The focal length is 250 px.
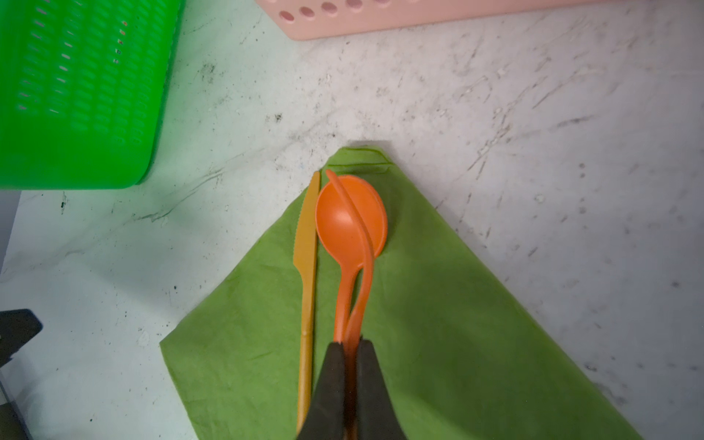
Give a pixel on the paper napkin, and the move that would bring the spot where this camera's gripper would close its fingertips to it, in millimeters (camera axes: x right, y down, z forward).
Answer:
(439, 323), offset (42, -4, 16)

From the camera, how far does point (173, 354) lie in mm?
172

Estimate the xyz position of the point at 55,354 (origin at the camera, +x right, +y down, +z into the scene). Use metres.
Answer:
(-0.325, 0.147, 0.274)

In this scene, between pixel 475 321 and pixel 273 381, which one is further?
pixel 273 381

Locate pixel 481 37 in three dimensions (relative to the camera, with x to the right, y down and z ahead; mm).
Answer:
(65, -80, 121)

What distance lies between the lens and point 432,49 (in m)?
0.130

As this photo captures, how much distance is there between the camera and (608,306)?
0.091 m

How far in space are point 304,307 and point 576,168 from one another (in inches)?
5.50

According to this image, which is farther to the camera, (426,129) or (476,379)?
(426,129)

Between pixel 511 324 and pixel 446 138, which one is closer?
pixel 511 324

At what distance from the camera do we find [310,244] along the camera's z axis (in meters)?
0.141

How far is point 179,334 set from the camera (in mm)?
172

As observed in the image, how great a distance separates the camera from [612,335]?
9.0cm

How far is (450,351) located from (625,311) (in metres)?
0.063

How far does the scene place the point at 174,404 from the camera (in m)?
0.183

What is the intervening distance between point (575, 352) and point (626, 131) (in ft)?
0.268

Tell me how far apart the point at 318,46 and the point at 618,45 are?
0.489 feet

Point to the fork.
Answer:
(367,259)

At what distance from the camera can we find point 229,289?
165 mm
